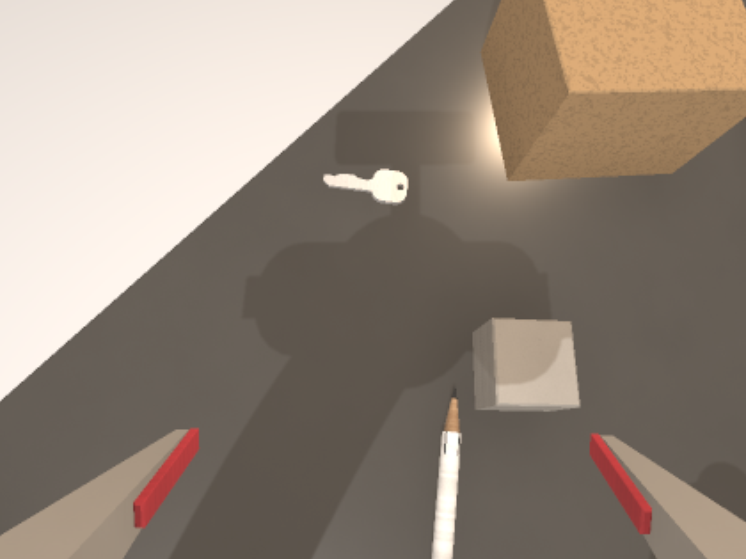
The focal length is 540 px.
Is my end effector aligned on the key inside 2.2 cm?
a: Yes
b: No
b
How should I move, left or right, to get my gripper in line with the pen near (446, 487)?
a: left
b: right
b
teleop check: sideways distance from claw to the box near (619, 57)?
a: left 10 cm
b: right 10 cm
b
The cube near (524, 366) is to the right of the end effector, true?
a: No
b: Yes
b
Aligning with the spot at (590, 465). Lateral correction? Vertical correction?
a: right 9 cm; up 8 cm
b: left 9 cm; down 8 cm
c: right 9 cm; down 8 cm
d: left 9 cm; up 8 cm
c
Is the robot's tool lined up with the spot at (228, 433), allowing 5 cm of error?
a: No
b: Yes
a
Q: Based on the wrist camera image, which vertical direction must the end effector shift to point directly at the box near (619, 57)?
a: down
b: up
b
